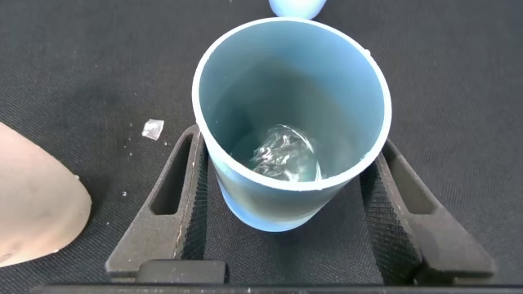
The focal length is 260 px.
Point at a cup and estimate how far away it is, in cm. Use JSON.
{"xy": [288, 73], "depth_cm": 12.5}
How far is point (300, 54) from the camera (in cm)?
11.5
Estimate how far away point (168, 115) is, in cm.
21.3
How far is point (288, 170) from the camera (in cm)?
15.5
